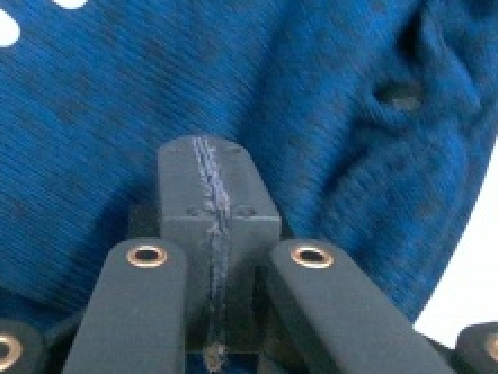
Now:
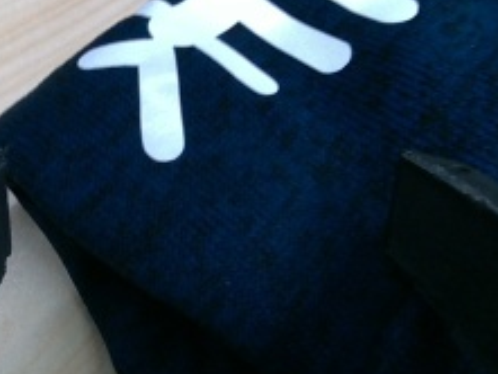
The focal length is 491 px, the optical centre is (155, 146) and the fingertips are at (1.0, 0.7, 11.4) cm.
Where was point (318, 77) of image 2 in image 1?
[57, 16]
